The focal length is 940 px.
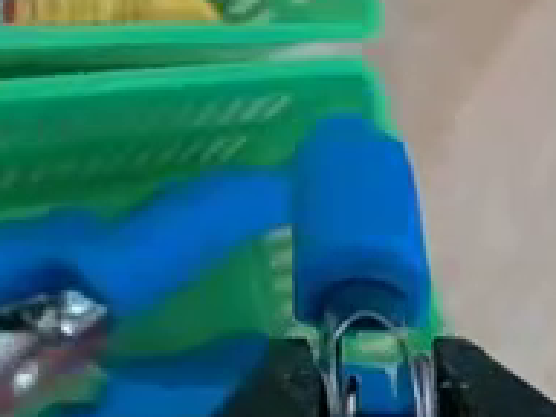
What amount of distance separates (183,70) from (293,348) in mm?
118

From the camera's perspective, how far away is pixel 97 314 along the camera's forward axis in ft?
0.63

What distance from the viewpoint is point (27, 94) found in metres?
0.19

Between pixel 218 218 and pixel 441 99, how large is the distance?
13.5 centimetres

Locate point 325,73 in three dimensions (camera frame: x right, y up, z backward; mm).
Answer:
(12, 32, -226)

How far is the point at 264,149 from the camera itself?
25.7 cm

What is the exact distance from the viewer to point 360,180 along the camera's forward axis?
5.03 inches

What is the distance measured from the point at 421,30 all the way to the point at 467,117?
0.03m

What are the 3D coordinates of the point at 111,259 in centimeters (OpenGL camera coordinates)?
(-3.5, -1.1, -19.6)

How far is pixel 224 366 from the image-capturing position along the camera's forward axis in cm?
23.6

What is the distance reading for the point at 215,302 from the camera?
25.8cm

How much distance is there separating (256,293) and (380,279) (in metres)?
0.15

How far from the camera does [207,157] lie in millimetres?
255

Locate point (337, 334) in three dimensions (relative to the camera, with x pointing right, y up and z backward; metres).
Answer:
(0.007, -0.014, -0.104)

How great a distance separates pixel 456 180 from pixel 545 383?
2.99 inches

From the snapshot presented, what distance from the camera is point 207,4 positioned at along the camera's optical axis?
9.87 inches

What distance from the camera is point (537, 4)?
36.1 centimetres

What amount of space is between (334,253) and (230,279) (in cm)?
14.7
